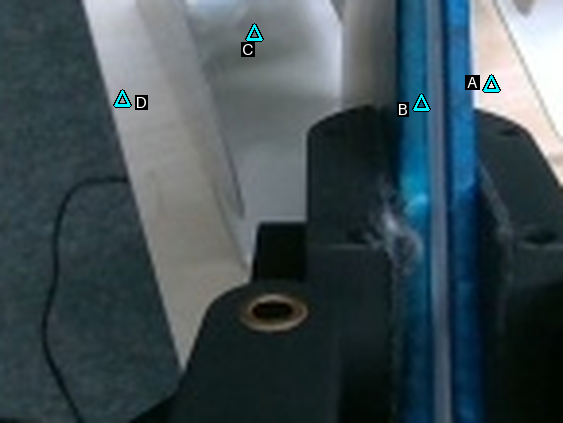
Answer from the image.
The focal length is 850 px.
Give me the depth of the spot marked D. The camera is 38.8 cm from the spot marked D.
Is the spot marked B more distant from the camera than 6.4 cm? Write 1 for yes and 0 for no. 1
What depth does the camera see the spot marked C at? I'd say 39.7 cm.
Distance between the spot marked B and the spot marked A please I get 33.0 cm.
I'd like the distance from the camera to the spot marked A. 40.3 cm from the camera.
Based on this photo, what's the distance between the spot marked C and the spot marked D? Best guess: 6.9 cm.
